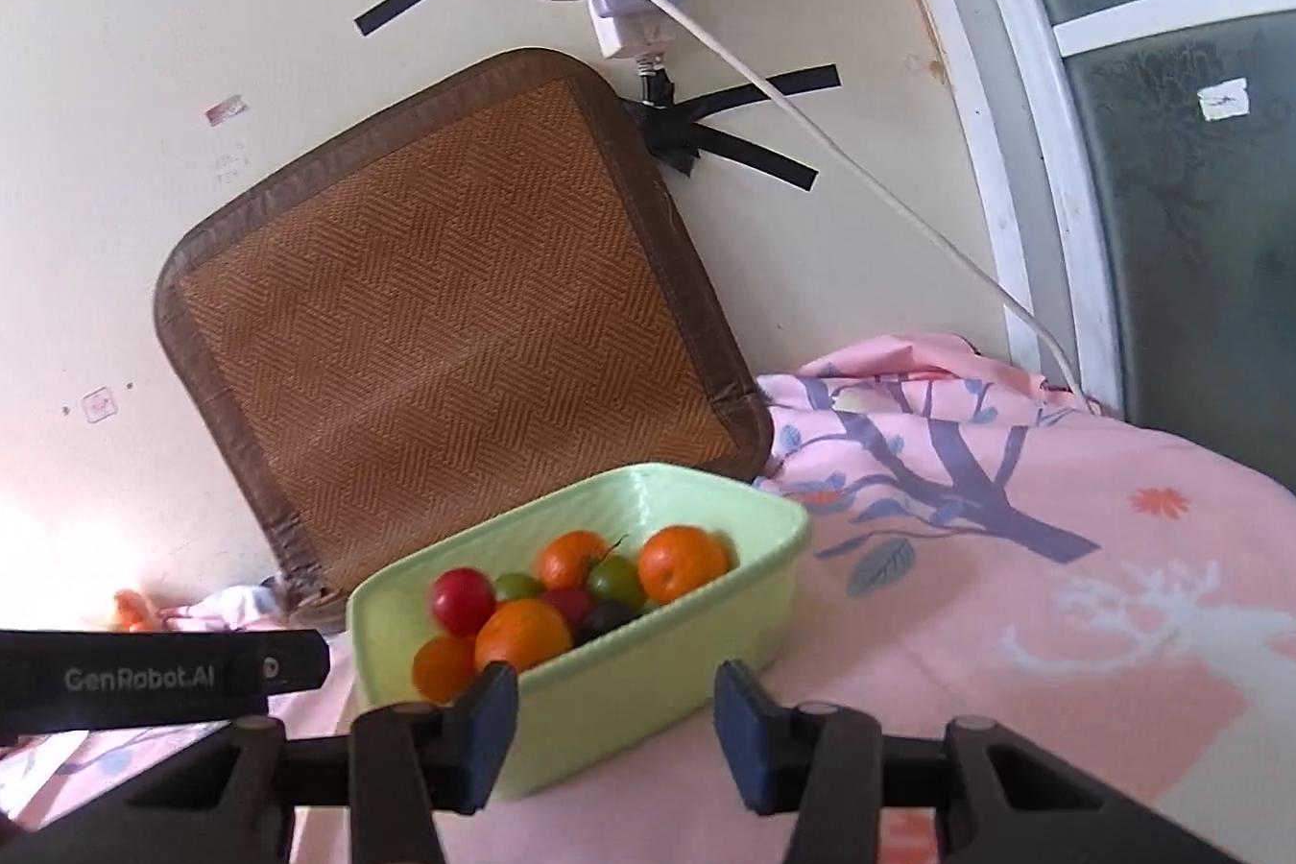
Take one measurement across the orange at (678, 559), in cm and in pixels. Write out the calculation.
Real size ≈ 3.7 cm
Endpoints: (641, 579), (717, 540)
Size in the image = √((717 − 641)² + (579 − 540)²) = 85 px
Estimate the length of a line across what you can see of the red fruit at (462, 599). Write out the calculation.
Real size ≈ 2.8 cm
Endpoints: (442, 626), (482, 573)
Size in the image = √((482 − 442)² + (626 − 573)²) = 66 px
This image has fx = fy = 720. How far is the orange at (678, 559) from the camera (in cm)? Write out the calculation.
Distance from the camera = focal length × real size ÷ size in the image = 720 × 3.7 ÷ 85 = 31.3 cm
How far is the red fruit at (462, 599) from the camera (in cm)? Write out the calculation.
Distance from the camera = focal length × real size ÷ size in the image = 720 × 2.8 ÷ 66 = 30.5 cm
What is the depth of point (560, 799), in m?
0.228
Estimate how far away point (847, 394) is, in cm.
47.8
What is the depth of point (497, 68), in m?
0.425
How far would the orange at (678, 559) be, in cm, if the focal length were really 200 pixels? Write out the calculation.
Distance from the camera = focal length × real size ÷ size in the image = 200 × 3.7 ÷ 85 = 8.7 cm
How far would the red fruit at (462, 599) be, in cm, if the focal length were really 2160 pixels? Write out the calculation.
Distance from the camera = focal length × real size ÷ size in the image = 2160 × 2.8 ÷ 66 = 91.6 cm
